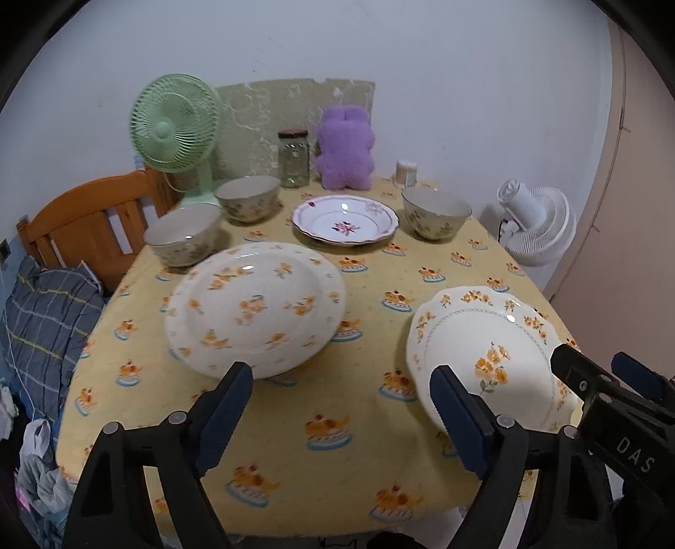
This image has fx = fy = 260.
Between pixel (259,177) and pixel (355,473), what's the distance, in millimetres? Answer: 506 mm
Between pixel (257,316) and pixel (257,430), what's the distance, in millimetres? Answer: 130 mm
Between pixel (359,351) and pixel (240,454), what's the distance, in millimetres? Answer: 154 mm
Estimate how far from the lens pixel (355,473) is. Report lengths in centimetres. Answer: 17.2 cm
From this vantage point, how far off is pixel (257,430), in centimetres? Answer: 19.6 cm
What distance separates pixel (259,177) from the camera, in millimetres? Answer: 462 mm
